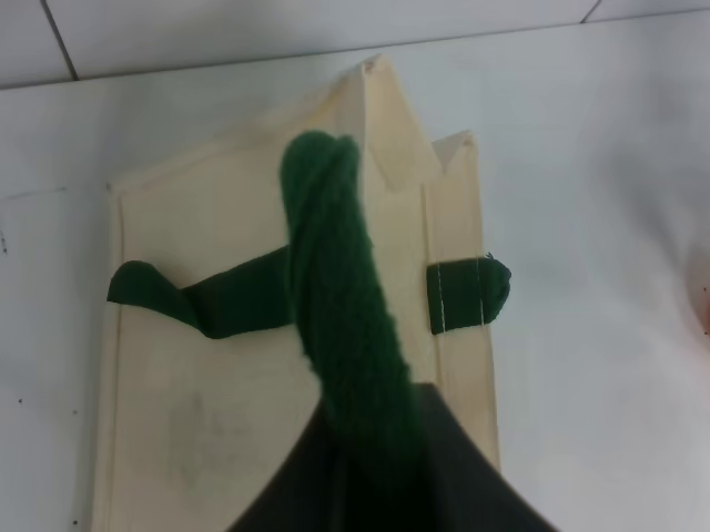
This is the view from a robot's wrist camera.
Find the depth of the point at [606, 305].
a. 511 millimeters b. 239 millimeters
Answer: a
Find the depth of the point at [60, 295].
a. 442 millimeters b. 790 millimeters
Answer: a
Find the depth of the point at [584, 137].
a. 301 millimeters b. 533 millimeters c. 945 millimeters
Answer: b
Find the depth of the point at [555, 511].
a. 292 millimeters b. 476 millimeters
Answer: b
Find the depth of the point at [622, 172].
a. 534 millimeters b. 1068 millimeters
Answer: a
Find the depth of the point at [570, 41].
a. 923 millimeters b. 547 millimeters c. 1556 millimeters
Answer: b
